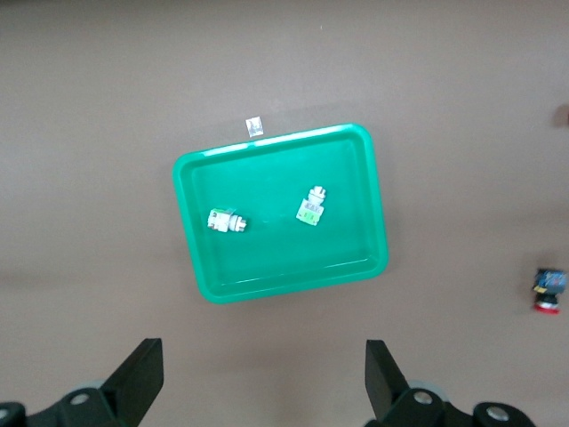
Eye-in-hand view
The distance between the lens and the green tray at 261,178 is 23.5 inches.
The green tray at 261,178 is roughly 13.0 inches across.
